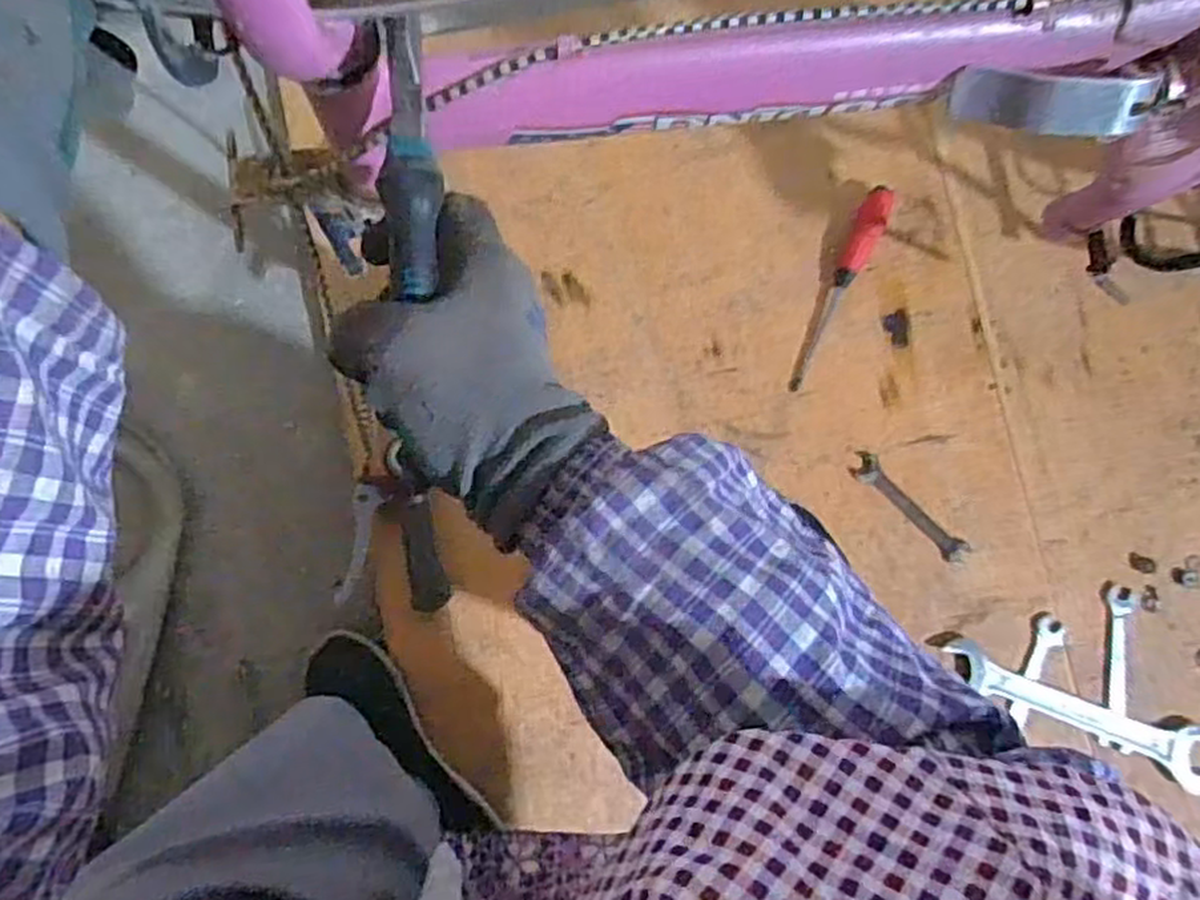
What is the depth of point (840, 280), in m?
0.823
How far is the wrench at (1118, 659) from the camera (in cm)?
82.4
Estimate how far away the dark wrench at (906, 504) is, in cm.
82.9
